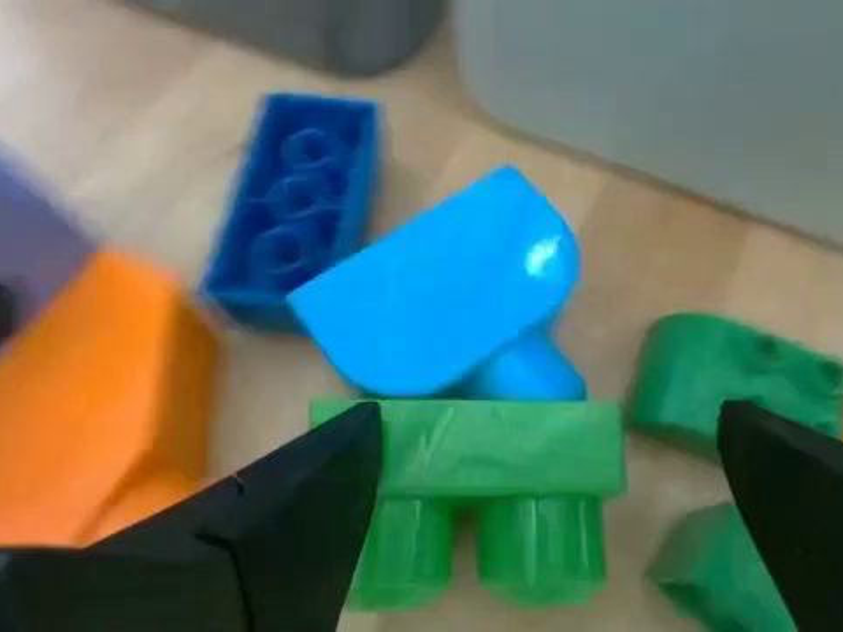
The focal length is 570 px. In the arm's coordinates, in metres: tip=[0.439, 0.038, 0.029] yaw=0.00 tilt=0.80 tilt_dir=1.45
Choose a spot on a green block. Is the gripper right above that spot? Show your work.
Green block: pixel (490, 483)
Where the gripper would land: (544, 424)
Offset right in the picture: about -0.010 m
Offset up in the picture: about -0.011 m
Picture right, in the arm's axes = (cos(yaw), sin(yaw)) = (cos(0.00), sin(0.00)) = (1.000, 0.000)
Picture up, in the arm's axes = (-sin(yaw), cos(yaw)) = (0.000, 1.000)
Move = offset right * picture right + offset up * picture up = -0.010 * (1.000, 0.000) + (-0.011) * (0.000, 1.000) = (-0.010, -0.011) m
Goal = tip + move = (0.439, 0.038) + (-0.010, -0.011) = (0.429, 0.027) m
Length of the move = sqrt((-0.010)^2 + (-0.011)^2) = 0.015 m
Lined up (within 0.02 m)? 0.015 < 0.02, so yes
